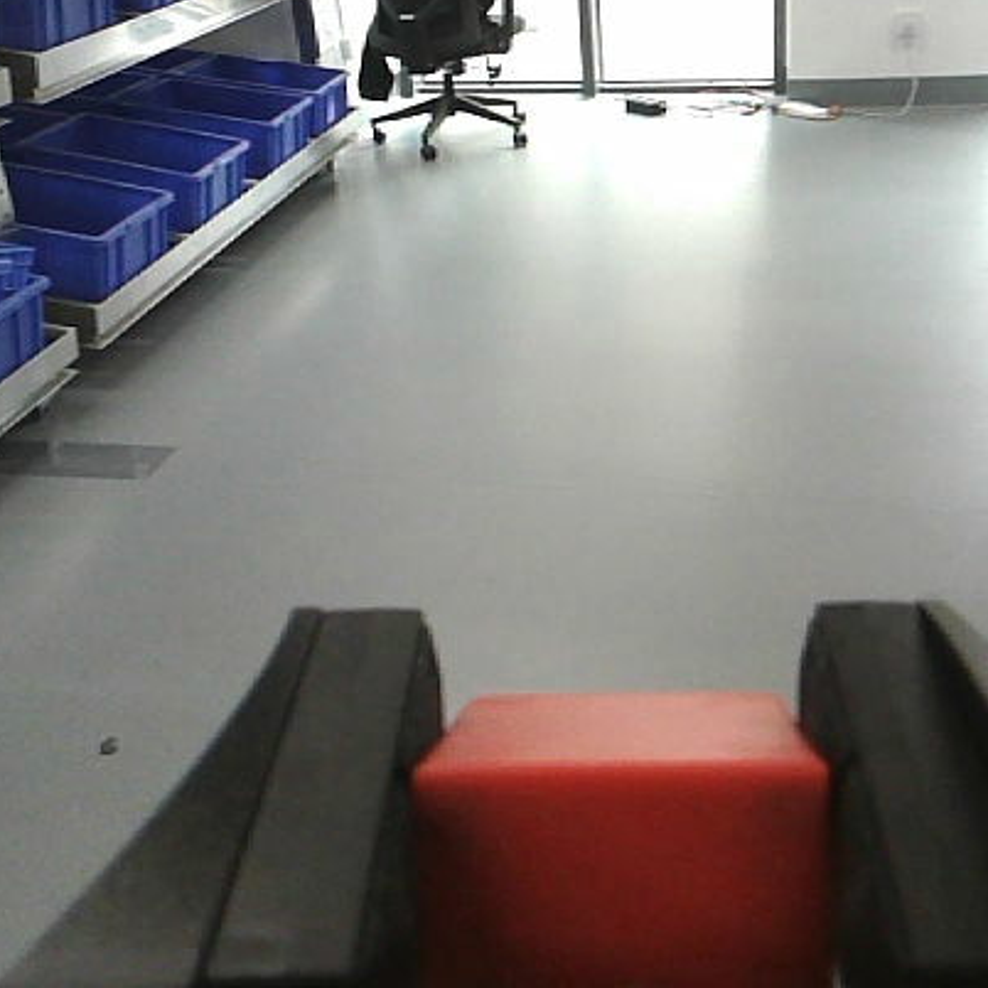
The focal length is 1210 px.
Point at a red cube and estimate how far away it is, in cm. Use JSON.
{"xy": [618, 839], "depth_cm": 9.0}
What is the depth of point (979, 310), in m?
2.808
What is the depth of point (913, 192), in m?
3.627
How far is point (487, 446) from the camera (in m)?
2.355
